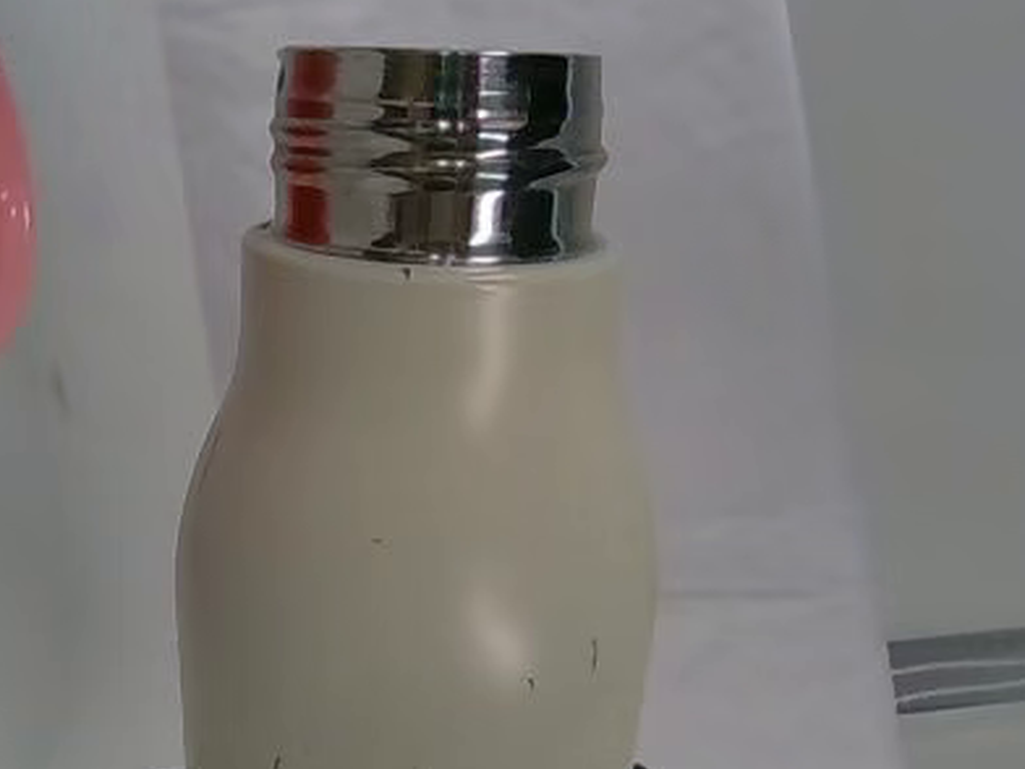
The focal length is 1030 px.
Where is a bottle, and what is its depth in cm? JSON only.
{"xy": [417, 545], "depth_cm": 11.7}
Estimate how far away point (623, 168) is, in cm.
52.8
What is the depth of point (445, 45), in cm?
54.3
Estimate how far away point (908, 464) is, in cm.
73.3
